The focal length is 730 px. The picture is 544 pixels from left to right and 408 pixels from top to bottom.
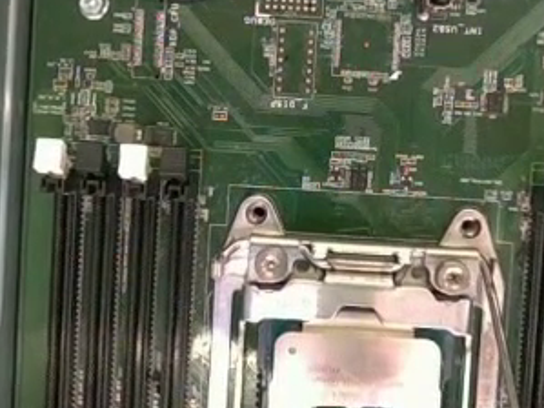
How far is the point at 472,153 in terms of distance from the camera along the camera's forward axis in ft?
0.610

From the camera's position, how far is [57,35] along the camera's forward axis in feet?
0.626

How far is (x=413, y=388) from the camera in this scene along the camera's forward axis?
18.4 centimetres

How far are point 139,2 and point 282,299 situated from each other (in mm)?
86

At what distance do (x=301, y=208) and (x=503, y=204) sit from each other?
5.3 centimetres

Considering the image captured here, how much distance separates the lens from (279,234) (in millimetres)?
190

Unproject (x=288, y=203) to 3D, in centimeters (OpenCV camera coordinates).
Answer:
(0.5, 0.0, 19.1)

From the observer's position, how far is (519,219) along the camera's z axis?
186 mm

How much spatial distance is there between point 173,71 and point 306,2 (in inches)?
1.54

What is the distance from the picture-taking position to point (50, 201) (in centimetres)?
19.3

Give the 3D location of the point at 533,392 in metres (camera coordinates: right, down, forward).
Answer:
(0.069, 0.049, 0.189)

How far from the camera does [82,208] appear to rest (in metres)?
0.193

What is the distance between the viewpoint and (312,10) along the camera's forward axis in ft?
0.609

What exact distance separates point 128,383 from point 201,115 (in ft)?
0.239

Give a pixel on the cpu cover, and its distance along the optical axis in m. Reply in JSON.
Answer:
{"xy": [353, 275], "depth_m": 0.185}
